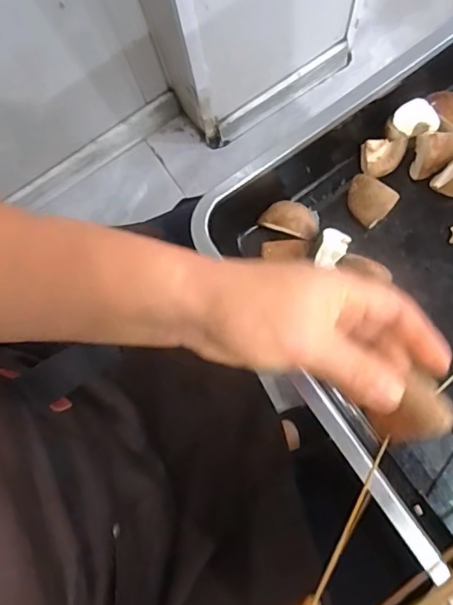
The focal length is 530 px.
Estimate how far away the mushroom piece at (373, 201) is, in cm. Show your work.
Endpoints: (350, 182), (391, 211)
Actual size ≈ 4.3 cm
Apparent size = √((391 - 350)² + (211 - 182)²) = 50 px
Distance = focal length · actual size / apparent size = 530 · 4.3 / 50 = 45.6 cm
